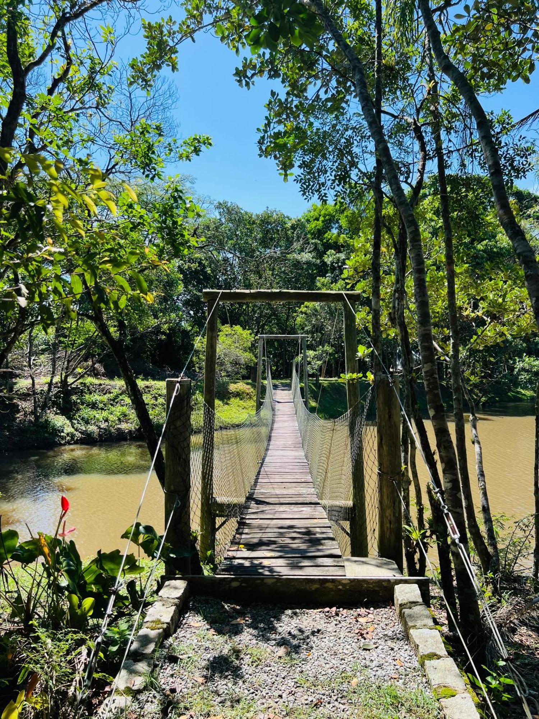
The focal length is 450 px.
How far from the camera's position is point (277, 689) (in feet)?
4.28

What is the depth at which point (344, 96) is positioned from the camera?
2842mm

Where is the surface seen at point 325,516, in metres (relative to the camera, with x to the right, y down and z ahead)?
(0.40, 1.13, 3.23)

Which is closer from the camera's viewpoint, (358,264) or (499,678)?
(499,678)

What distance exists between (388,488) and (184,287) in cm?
1543

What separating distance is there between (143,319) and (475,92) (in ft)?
26.5

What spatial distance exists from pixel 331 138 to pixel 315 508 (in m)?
2.71

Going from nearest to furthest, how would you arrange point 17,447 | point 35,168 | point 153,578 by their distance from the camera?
1. point 35,168
2. point 153,578
3. point 17,447

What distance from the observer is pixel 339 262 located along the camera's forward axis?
1778 cm

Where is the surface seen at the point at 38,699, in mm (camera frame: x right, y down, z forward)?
(-566, 831, 1098)

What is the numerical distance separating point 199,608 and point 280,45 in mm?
2971

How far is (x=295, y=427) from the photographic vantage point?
8133 mm

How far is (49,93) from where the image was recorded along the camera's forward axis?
10.8 ft

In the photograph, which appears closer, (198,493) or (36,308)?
(198,493)

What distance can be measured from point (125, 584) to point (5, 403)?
938cm

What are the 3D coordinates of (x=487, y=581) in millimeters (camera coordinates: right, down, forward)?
(1402, 1427, 2887)

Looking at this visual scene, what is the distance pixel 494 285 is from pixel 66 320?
139 inches

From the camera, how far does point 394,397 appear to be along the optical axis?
6.54 ft

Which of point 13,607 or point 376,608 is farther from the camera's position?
point 376,608

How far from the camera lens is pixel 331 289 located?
53.7 ft

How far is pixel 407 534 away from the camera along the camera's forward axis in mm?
2301

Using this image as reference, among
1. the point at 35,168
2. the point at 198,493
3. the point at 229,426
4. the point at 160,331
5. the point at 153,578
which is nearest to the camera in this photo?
the point at 35,168

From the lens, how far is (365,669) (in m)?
1.37
